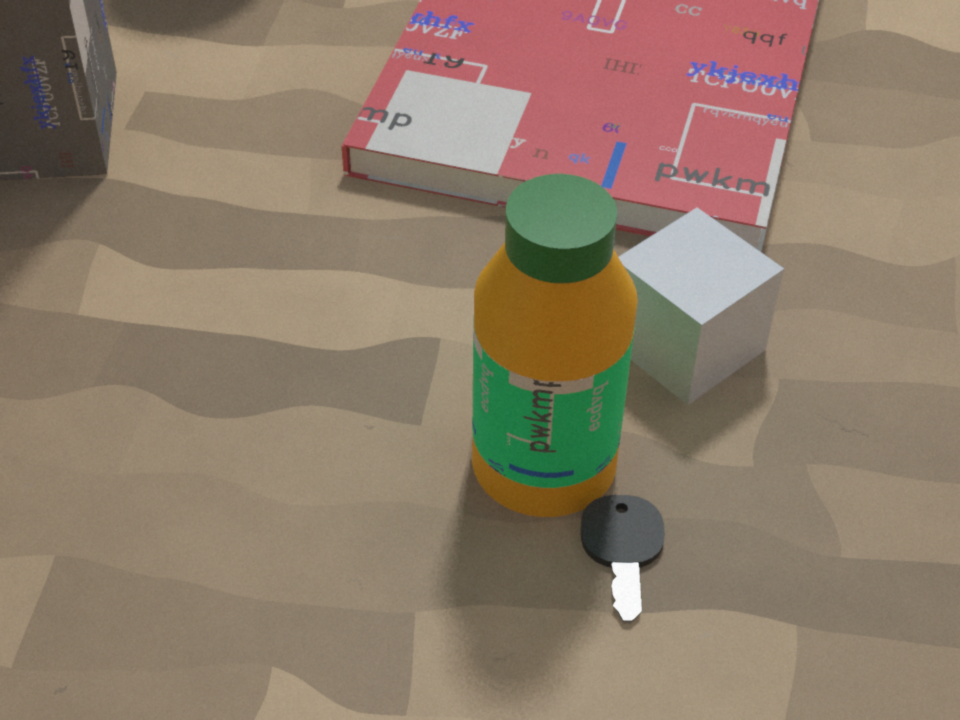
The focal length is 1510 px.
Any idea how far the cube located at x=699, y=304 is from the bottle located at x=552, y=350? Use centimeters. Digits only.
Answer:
8.3
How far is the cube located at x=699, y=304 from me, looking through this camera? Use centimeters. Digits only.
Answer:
47.8
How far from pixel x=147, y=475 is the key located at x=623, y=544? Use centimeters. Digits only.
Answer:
15.2
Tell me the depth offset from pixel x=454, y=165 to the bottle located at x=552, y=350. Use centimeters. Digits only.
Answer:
-14.4
